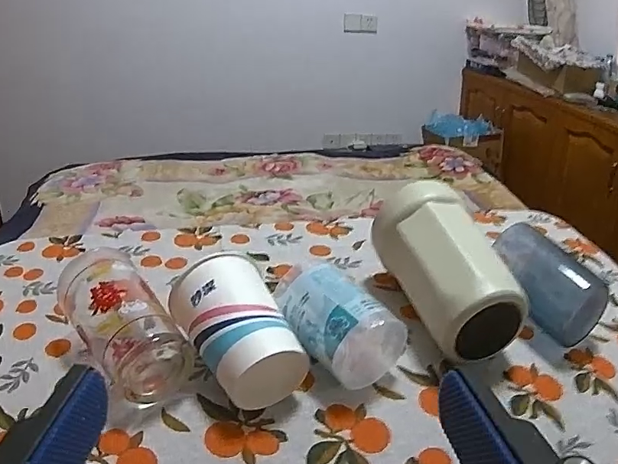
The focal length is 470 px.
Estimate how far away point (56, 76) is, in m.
1.951
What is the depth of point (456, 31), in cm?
214.2
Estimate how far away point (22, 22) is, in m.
1.790
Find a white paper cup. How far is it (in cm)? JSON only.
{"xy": [221, 302], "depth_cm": 28.1}
